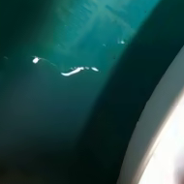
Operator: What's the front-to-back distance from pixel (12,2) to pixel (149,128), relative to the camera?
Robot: Estimated 20 mm.
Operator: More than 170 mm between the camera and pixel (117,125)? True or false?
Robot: False
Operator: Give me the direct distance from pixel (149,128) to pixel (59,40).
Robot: About 34 mm apart.
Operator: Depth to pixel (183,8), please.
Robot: About 74 mm from the camera.
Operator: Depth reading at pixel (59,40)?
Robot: The depth is 71 mm.
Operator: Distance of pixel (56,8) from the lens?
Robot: Its depth is about 67 mm.
